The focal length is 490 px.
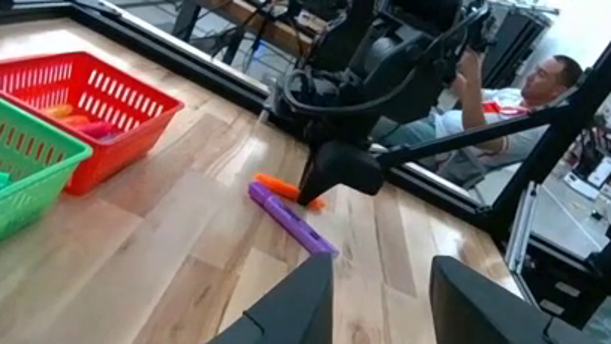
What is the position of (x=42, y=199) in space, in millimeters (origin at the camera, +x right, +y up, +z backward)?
(-166, -18, -322)

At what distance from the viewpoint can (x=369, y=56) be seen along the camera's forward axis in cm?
45.5

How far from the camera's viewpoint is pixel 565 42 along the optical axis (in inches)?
164.11

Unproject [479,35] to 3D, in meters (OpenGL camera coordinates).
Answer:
(0.168, 0.131, -0.458)

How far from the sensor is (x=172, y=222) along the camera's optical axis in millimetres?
411

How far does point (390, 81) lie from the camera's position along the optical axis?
417 mm

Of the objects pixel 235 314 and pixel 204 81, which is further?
pixel 204 81

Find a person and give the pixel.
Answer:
[545,78]

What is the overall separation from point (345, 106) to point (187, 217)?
17.9 centimetres

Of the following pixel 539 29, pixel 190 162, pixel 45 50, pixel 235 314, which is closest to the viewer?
pixel 235 314

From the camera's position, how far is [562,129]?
27.71 inches

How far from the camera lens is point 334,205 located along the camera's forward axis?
1.945ft

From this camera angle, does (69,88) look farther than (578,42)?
No

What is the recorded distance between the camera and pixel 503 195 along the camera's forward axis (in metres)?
0.761

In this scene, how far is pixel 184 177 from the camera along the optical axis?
0.486 m

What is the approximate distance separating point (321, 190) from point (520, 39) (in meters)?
4.169

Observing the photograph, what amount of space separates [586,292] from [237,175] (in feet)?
2.096
